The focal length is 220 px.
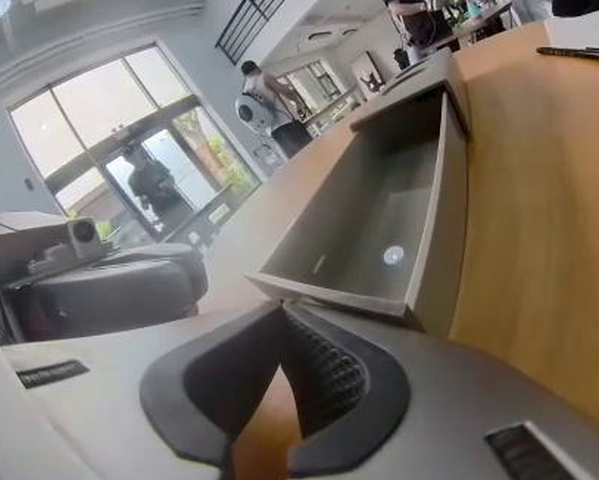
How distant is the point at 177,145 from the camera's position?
4.490 meters

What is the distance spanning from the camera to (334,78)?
8.107 m

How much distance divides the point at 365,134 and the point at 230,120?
5935mm

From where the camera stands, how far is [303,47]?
5.315 metres

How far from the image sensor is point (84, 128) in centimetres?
302.5

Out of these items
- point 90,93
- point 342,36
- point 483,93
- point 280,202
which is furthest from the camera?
point 342,36

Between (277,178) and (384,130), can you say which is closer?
(384,130)

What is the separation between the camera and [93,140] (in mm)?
3188

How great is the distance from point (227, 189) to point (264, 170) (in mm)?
4279

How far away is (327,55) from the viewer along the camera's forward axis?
7.460m

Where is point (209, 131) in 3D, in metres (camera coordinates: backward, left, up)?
(-4.992, 2.355, 2.738)

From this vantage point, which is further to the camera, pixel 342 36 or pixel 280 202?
pixel 342 36

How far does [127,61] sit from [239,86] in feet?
10.305

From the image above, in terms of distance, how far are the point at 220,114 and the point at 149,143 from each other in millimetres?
1956

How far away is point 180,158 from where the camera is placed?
4.584 metres

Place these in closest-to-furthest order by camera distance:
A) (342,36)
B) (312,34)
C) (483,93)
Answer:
(483,93)
(312,34)
(342,36)

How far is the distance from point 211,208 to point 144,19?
19.349ft

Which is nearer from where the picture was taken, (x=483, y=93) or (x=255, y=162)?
(x=483, y=93)

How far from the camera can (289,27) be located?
346.2 centimetres

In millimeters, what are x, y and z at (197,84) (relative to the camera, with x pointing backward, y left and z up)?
(-4400, 2634, 3877)

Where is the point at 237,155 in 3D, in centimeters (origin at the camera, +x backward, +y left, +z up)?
(-555.6, 169.3, 226.1)

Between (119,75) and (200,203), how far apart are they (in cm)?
383.6

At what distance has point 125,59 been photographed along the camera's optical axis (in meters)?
3.328
